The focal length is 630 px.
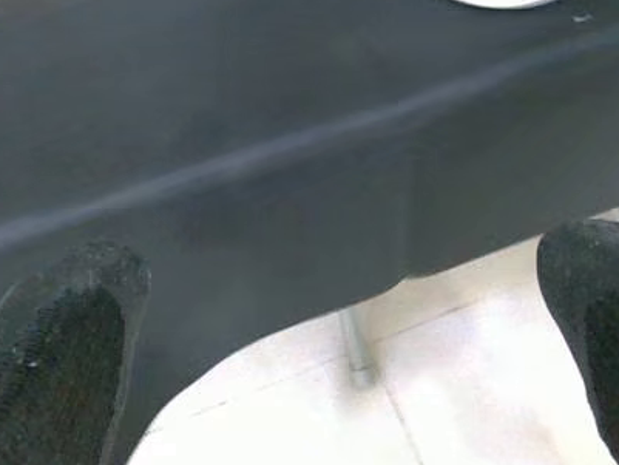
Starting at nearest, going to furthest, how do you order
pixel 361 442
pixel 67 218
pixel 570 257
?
pixel 570 257 → pixel 67 218 → pixel 361 442

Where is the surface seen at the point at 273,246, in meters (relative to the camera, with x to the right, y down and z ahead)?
(-0.015, 0.005, 0.260)

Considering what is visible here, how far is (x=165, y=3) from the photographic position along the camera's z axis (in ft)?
0.950

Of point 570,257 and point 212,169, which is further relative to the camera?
point 212,169

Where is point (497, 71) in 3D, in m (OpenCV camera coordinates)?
(0.072, -0.062, 0.238)

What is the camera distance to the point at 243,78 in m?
0.256

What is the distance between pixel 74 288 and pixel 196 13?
0.757 feet

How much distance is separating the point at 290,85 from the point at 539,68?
0.317 ft

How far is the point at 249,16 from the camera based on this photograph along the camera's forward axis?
0.277 meters

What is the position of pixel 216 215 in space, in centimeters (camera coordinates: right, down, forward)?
(-3.6, -0.7, 24.1)

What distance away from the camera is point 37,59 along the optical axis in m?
0.279

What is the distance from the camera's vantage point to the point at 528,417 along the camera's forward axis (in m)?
0.836

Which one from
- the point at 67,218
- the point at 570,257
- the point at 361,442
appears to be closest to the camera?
the point at 570,257

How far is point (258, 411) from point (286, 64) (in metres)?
0.689

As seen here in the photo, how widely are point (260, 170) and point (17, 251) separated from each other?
0.094 meters

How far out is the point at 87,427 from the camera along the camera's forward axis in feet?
0.254

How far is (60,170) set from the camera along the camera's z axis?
0.241 m

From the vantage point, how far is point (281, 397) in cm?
87.8

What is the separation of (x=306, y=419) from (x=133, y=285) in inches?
31.58

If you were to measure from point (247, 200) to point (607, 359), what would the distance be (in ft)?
0.561

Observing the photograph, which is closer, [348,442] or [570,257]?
[570,257]

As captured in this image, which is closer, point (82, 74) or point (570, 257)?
point (570, 257)

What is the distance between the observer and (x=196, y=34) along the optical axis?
0.275 metres
